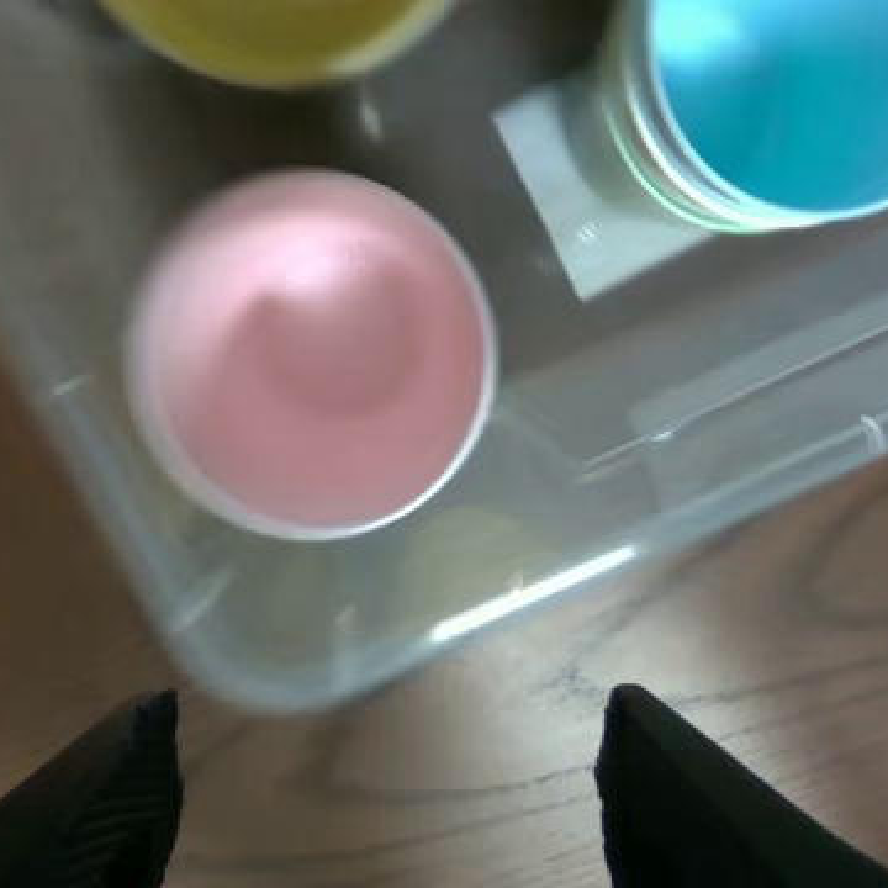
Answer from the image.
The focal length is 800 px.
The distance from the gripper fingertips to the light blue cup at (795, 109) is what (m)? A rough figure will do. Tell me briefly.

0.22 m away.

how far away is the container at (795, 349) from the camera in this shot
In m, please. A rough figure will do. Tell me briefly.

About 0.29 m from the camera.

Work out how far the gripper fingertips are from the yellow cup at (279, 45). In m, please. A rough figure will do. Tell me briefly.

0.20 m in a straight line.

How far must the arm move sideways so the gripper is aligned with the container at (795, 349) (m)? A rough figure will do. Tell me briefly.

Approximately 0.16 m to the right.

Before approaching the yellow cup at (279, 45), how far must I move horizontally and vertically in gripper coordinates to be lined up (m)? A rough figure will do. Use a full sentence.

The gripper should go 0.03 m to the left and 0.07 m up.

